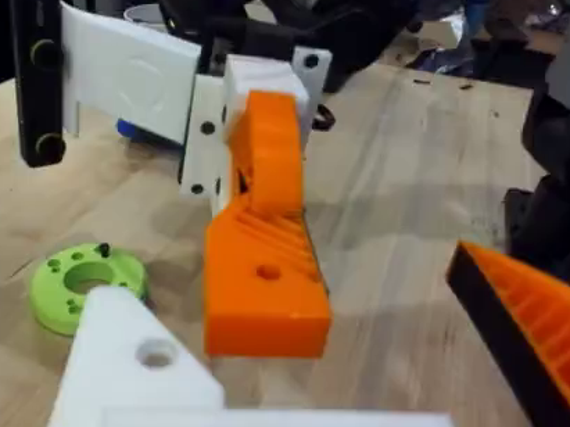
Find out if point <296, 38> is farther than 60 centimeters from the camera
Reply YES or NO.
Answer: NO.
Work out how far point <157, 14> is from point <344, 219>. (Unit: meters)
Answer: About 0.582 meters.
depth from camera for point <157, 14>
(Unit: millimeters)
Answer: About 880 millimeters.
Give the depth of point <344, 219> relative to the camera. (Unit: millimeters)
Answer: About 517 millimeters.
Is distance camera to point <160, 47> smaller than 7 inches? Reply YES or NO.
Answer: NO.
